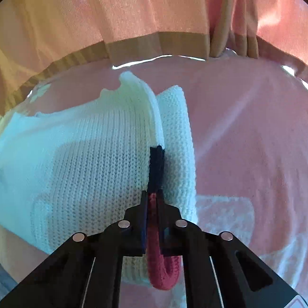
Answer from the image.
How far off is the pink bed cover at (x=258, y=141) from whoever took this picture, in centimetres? 17.4 centimetres
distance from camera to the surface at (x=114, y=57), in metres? 0.292 metres
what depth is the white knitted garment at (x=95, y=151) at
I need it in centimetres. 15.8 centimetres
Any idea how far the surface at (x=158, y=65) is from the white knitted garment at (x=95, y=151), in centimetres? 26.2 centimetres
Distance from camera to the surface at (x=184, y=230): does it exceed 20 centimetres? No
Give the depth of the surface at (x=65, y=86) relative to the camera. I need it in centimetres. 34.6 centimetres
